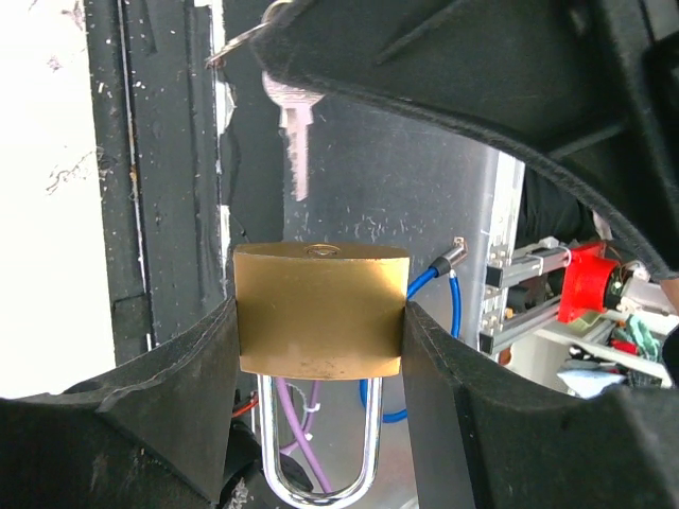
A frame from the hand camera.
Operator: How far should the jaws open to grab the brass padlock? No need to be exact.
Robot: Maybe 54 millimeters.
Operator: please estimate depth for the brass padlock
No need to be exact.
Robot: 131 millimeters or so.
